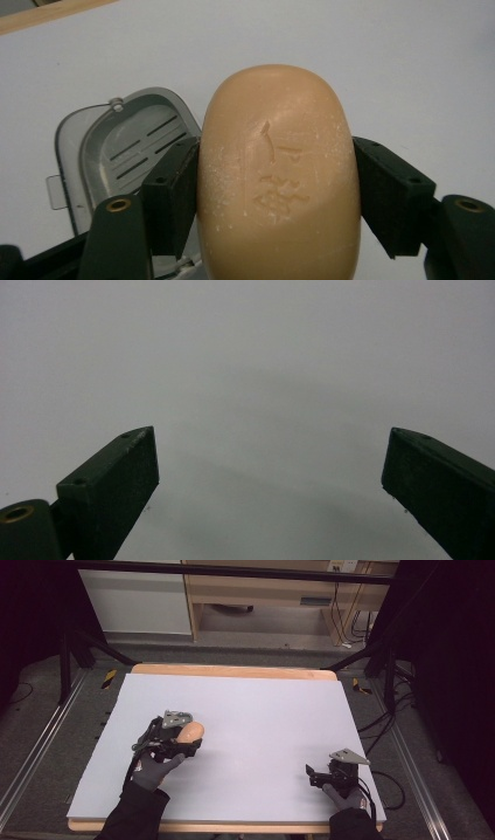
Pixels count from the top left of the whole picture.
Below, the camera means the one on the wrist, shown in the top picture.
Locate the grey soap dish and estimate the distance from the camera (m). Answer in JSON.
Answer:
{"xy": [110, 145], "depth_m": 0.182}

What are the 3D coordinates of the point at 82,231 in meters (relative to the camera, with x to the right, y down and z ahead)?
(-0.096, 0.053, 0.146)

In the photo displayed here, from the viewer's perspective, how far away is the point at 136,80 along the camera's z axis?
25.1 cm

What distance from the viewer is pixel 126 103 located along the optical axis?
18.0cm

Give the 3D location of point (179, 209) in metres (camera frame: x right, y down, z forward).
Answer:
(-0.019, 0.019, 0.071)

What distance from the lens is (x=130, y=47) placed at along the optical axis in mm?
276

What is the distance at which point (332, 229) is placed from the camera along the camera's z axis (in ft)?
0.235

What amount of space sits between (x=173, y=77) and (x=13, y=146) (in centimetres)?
14.8

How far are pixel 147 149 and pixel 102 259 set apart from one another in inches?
5.28

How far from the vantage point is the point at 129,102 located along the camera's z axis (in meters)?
0.180

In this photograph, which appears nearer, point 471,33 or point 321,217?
point 321,217

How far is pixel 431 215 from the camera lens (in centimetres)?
6.6

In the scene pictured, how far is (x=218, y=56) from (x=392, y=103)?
180 millimetres

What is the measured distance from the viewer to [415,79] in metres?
0.255

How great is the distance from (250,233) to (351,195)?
33mm

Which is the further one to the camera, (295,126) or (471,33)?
(471,33)

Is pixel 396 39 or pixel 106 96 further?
pixel 396 39

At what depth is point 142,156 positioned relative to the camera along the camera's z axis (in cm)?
17.5
